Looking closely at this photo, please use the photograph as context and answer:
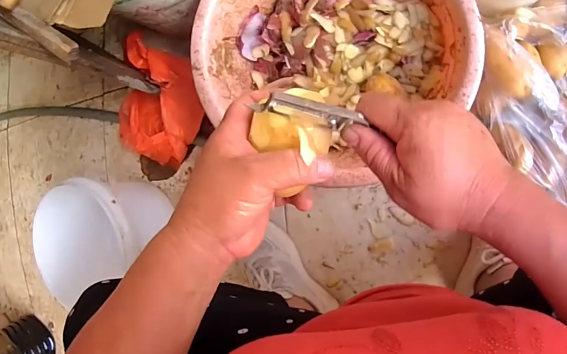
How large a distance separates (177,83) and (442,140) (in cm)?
55.9

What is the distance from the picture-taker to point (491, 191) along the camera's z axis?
0.212m

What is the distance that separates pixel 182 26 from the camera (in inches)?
25.60

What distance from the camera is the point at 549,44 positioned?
496 mm

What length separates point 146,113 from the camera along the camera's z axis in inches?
28.24

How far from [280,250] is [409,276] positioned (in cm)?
23.5

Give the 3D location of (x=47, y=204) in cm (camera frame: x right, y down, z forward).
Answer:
(-41.1, 3.4, 57.0)

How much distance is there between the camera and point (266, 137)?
0.841ft

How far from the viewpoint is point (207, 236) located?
0.238 m

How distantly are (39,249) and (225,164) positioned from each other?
55.3cm

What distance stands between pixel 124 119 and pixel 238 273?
384 millimetres

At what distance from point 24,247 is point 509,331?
1104 mm

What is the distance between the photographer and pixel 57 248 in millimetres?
571

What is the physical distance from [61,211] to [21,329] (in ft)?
1.780

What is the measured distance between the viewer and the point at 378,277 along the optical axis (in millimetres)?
655

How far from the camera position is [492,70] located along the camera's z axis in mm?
515

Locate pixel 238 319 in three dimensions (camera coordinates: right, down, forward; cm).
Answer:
(-5.5, 17.0, 43.2)

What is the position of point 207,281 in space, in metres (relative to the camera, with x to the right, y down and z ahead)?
(-0.054, 0.071, 0.254)
